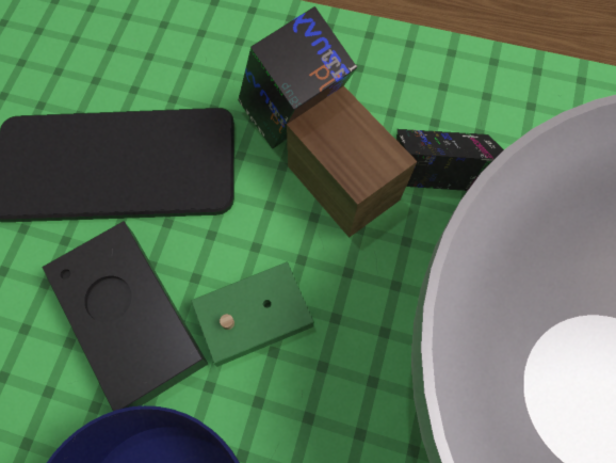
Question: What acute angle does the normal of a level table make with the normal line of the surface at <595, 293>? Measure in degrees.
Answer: 29

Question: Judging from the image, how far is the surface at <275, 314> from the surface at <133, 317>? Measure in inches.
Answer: 3.1

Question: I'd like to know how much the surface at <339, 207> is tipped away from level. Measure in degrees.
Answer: 90

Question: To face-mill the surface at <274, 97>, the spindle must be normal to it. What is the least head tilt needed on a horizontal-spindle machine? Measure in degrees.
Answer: 0

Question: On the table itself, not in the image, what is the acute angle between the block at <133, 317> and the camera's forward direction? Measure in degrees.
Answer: 36

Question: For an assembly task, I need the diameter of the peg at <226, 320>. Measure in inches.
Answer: 0.3

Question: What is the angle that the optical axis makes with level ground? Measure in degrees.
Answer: 68

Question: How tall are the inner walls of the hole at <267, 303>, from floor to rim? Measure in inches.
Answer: 0.3

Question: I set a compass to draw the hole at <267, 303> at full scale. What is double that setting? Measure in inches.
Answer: 0.2

